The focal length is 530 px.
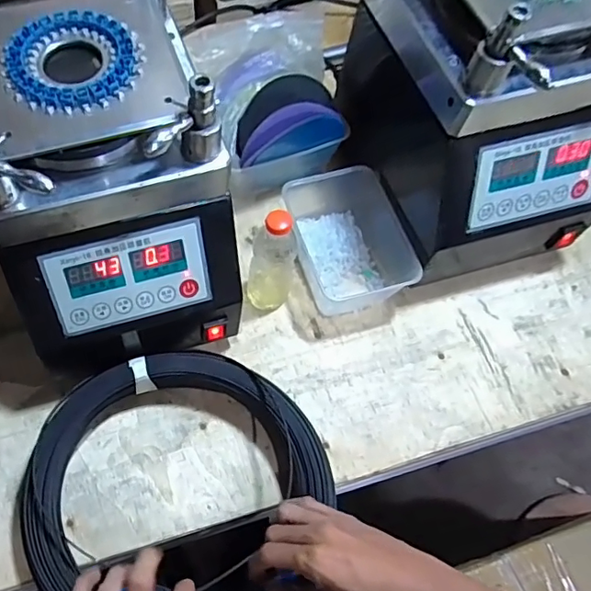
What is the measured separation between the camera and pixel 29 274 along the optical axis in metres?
0.451

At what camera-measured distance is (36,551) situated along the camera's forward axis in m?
0.439

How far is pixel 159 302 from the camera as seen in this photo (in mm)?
514

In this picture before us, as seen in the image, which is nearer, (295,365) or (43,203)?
(43,203)

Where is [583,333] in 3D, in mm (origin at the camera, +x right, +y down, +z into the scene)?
(340, 58, 730)

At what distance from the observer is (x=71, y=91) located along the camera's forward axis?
425 mm

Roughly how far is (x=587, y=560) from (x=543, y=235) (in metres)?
0.417

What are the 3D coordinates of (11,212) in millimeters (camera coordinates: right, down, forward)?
(-238, -67, 415)

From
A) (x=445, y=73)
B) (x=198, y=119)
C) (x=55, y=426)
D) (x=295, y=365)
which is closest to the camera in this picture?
(x=198, y=119)

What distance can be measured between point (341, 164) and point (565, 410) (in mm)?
421

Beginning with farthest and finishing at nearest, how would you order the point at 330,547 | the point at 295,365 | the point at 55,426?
the point at 295,365 > the point at 55,426 > the point at 330,547

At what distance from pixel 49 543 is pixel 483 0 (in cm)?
64.6

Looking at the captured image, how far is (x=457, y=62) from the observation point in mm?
565

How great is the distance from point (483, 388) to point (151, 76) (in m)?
0.497

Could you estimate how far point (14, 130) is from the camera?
1.322 feet

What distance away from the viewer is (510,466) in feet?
4.751

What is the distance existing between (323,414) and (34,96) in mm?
430

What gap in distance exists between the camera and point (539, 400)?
0.673 m

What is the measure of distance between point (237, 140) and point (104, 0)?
23.4 centimetres

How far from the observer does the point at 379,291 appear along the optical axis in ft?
2.269

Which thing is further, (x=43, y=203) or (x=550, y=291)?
(x=550, y=291)

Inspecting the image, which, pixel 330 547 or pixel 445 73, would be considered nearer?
pixel 330 547

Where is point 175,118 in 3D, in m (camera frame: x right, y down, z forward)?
(-0.102, -0.138, 0.438)
